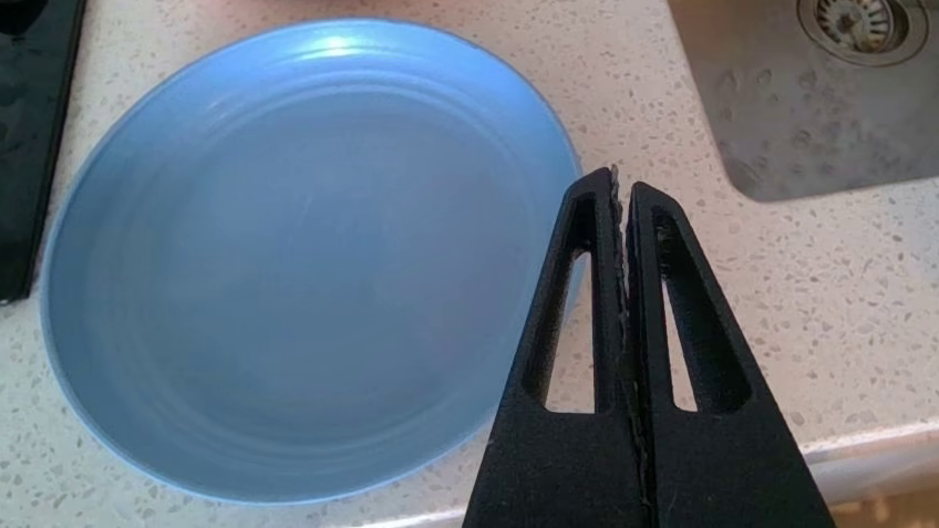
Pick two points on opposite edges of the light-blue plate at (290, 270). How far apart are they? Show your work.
Physical size ~ 20.4 cm
Edges: (210, 496), (380, 19)
Apparent size = sqrt((380 - 210)**2 + (496 - 19)**2) = 506 px
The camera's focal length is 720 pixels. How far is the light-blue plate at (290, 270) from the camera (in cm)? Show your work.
Depth = focal length * physical size / apparent size = 720 * 20.4 / 506 = 29.0 cm
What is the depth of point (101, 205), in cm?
29.1
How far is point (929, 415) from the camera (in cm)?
26.6
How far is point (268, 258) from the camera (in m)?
0.295
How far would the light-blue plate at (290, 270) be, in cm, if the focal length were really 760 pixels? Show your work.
Depth = focal length * physical size / apparent size = 760 * 20.4 / 506 = 30.6 cm
